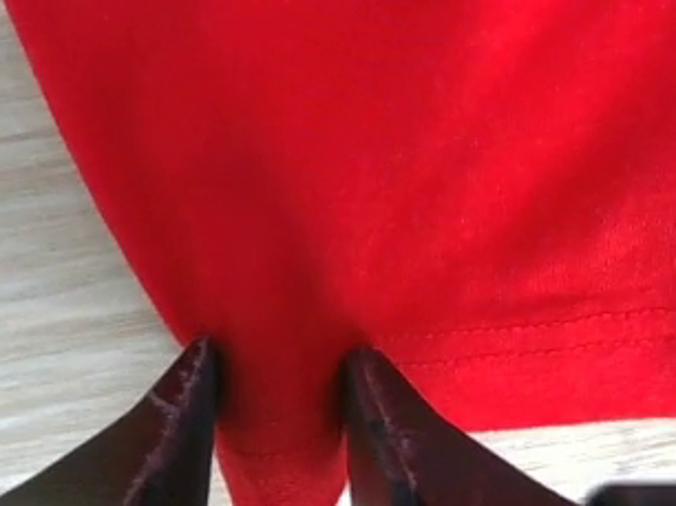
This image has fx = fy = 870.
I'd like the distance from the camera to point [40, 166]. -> 0.131 m
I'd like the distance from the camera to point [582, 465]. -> 0.173 m
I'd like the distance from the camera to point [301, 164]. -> 0.132 m
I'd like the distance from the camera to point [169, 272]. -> 0.138 m
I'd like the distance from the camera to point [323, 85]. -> 0.128 m
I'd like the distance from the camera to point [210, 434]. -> 0.130 m
